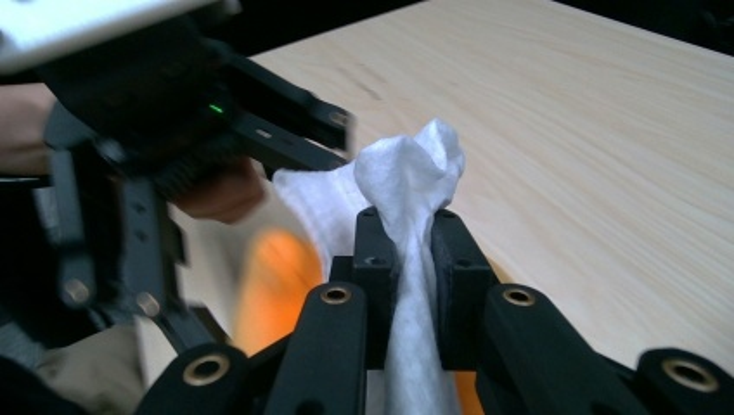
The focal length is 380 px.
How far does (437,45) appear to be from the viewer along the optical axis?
0.47 m

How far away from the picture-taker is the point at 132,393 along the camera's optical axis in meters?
0.30

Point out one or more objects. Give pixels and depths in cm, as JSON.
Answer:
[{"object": "white wipe", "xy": [407, 185], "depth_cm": 9.7}]

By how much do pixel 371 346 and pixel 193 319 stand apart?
7.5 centimetres

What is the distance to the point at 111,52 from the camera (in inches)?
4.35

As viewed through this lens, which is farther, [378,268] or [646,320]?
[646,320]

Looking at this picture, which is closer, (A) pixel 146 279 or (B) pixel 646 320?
(A) pixel 146 279

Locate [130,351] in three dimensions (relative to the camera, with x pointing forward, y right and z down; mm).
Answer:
(320, -202, 124)

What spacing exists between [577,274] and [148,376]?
0.27 metres

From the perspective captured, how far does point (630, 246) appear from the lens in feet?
0.81

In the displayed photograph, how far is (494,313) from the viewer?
2.52 inches

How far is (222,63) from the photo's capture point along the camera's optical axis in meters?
0.15

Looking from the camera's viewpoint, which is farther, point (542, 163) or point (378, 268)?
point (542, 163)

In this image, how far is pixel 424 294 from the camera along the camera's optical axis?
82mm

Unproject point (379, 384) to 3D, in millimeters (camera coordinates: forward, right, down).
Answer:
(77, 3, 36)

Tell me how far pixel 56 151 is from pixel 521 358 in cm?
15.9

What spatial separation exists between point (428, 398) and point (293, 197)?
73 millimetres

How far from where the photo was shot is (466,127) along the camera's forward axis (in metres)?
0.35
